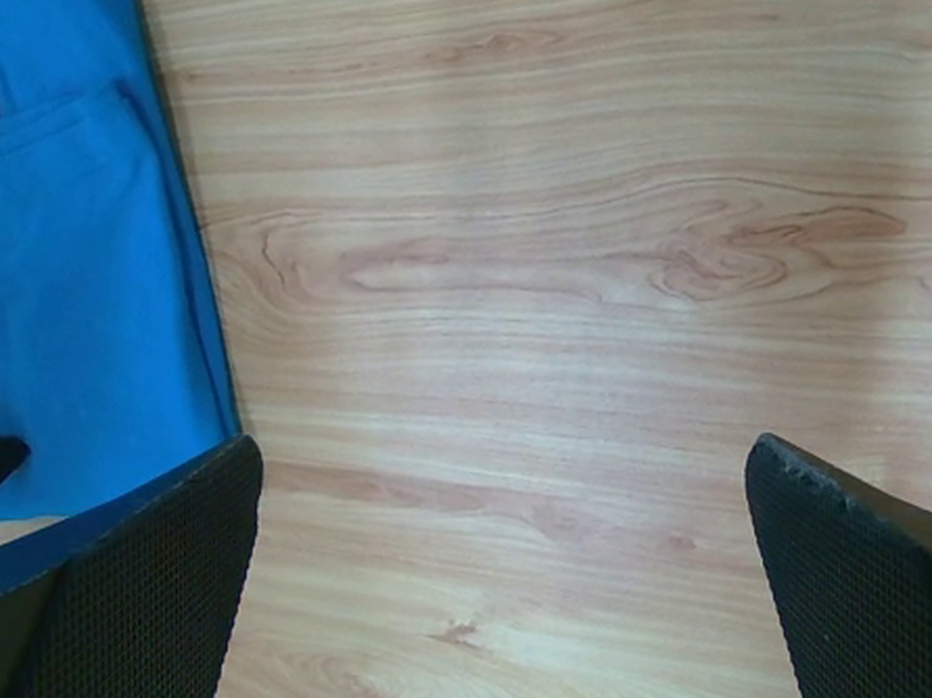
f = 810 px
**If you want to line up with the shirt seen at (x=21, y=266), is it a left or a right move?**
left

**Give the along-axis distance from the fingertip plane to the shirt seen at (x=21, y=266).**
~19.5 centimetres

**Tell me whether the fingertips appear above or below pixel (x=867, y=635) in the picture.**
above

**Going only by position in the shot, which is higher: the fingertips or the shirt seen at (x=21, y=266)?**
the shirt seen at (x=21, y=266)

